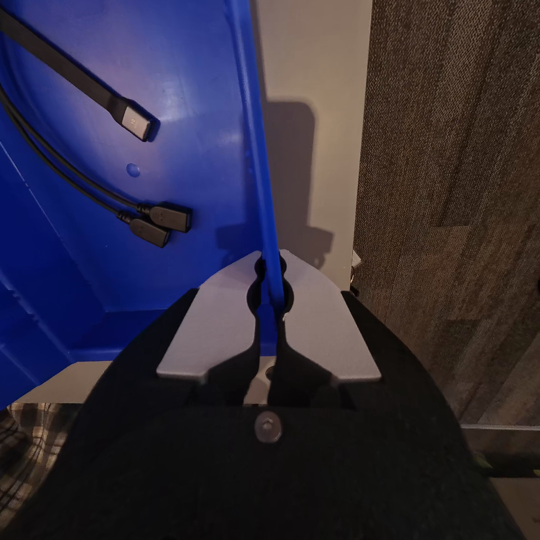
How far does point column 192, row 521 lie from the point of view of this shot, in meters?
Roughly 0.037 meters.
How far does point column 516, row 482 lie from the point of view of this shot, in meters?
Roughly 1.615 meters.
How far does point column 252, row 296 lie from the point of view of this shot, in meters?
Roughly 0.096 meters.
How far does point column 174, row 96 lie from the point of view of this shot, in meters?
Roughly 0.147 meters.
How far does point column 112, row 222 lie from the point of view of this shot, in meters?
Roughly 0.193 meters.
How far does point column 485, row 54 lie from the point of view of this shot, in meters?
Roughly 0.651 meters.
